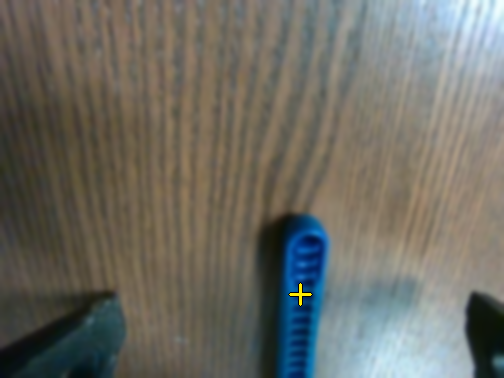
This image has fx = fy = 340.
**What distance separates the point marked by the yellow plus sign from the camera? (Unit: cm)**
9.4

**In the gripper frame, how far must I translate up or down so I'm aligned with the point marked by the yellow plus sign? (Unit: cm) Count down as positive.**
-0.5

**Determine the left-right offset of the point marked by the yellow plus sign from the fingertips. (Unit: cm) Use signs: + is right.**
0.4

